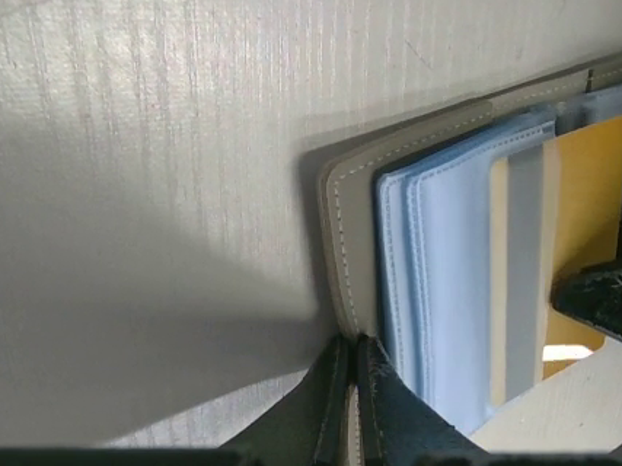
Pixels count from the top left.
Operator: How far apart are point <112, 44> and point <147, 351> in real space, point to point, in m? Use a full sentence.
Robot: From point <112, 44> to point <147, 351> it is 0.057m.
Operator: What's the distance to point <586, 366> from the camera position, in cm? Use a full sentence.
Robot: The z-distance from the camera to point <586, 366> is 24.0cm.
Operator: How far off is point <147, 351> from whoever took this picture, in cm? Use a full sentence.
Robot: The estimated depth of point <147, 351> from the camera is 11.6cm.
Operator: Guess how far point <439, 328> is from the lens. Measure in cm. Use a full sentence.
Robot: Seen from the camera, point <439, 328> lies at a depth of 14.7cm.
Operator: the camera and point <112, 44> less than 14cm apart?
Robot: yes
